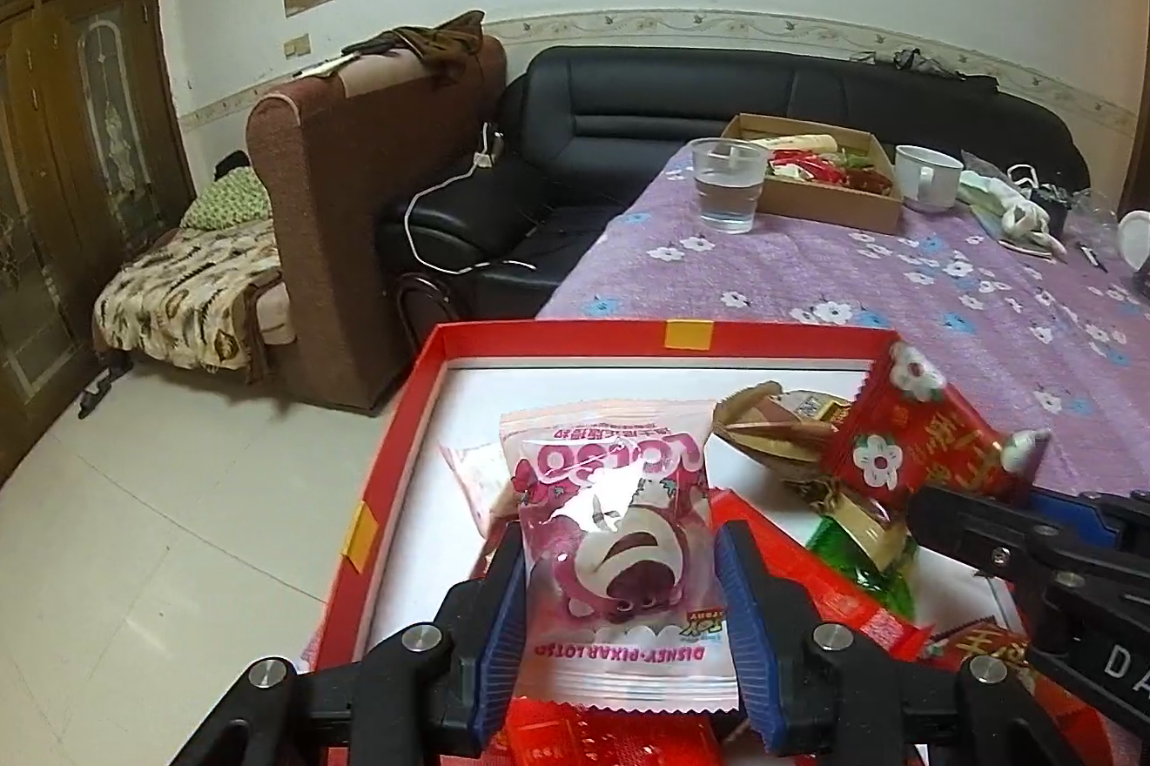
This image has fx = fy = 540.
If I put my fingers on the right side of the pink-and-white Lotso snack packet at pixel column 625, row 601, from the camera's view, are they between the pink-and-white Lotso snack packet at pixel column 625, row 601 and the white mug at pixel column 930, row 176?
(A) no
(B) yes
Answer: (B)
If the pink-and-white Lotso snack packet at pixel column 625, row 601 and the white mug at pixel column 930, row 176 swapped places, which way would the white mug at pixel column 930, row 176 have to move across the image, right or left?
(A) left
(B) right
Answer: (A)
